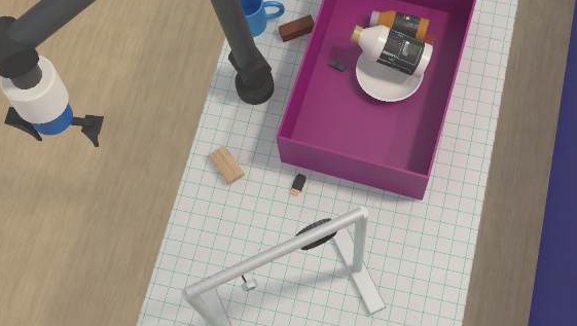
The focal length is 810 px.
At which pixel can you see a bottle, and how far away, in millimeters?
[401, 23], 1481 millimeters

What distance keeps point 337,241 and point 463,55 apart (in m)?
0.431

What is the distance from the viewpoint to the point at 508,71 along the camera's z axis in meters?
2.469

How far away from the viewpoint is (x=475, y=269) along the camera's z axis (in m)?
2.270

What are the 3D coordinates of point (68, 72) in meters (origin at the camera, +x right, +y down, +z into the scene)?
(-0.681, -0.281, 2.558)

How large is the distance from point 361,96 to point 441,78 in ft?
0.501

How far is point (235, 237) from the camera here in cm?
141.5

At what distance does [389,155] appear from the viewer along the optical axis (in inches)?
56.87

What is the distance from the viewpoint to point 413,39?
4.656 ft

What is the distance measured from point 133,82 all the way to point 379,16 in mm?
1220

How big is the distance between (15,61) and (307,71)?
21.96 inches

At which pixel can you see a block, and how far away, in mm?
(226, 165), 1442 mm

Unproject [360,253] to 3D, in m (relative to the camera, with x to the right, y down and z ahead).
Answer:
(0.110, 0.138, 1.238)

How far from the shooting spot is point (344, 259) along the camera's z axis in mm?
1378

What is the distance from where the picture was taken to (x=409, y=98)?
1.480 meters

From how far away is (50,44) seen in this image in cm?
259.4
